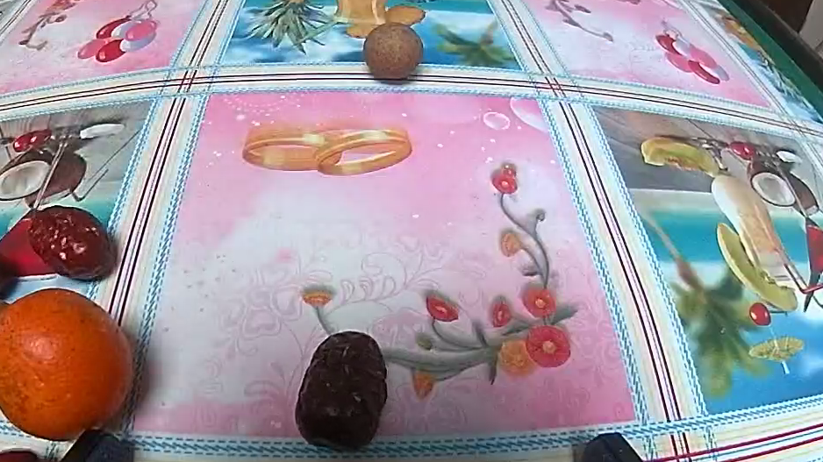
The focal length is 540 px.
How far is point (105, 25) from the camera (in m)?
0.235
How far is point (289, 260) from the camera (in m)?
0.146
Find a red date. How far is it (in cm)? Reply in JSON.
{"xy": [69, 238], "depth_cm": 13.2}
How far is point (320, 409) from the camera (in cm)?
10.8
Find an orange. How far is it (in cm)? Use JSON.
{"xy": [54, 353], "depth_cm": 9.7}
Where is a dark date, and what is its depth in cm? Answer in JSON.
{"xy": [342, 397], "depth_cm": 10.7}
